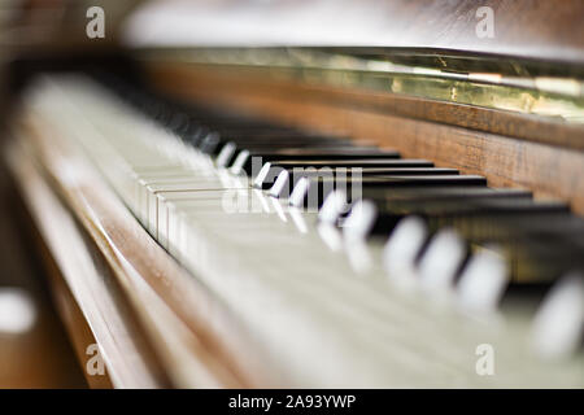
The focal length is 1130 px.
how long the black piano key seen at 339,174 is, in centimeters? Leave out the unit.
8.5
